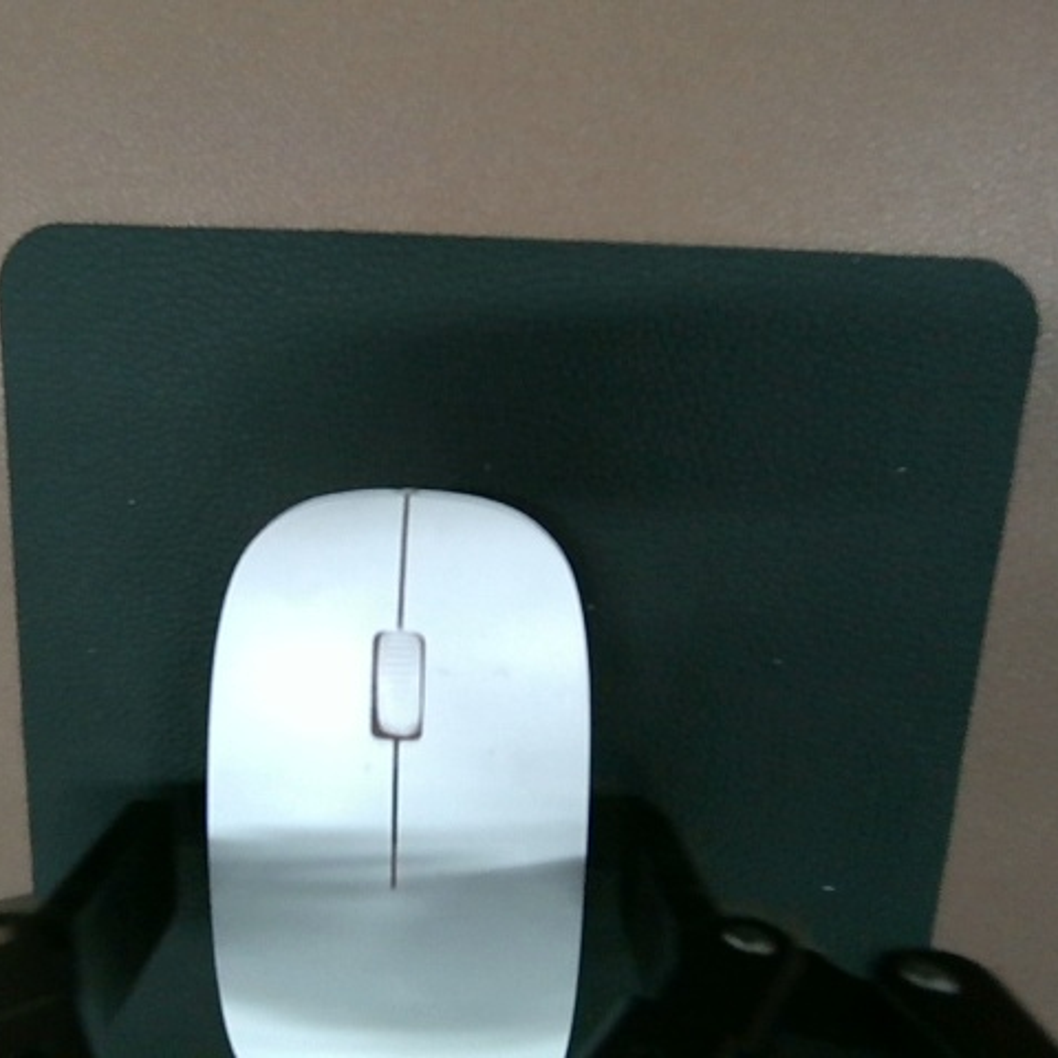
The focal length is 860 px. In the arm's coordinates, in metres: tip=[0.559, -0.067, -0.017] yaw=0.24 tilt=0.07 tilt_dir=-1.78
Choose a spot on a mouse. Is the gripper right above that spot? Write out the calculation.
Mouse: at (402, 682)
Spot straight below the gripper: (396, 861)
Offset right in the picture ≈ 0.005 m
Offset up in the picture ≈ 0.046 m
Picture right, in the arm's axes = (cos(yaw), sin(yaw)) = (cos(0.24), sin(0.24)) = (0.971, 0.238)
Picture up, in the arm's axes = (-sin(yaw), cos(yaw)) = (-0.238, 0.971)
Move = offset right × picture right + offset up × picture up = 0.005 × (0.971, 0.238) + 0.046 × (-0.238, 0.971) = (-0.006, 0.046) m
Goal = tip + move = (0.559, -0.067) + (-0.006, 0.046) = (0.553, -0.021) m
Length of the move = √((-0.006)² + 0.046²) = 0.046 m
Lined up (within 0.02 m)? 0.046 ≥ 0.02, so no
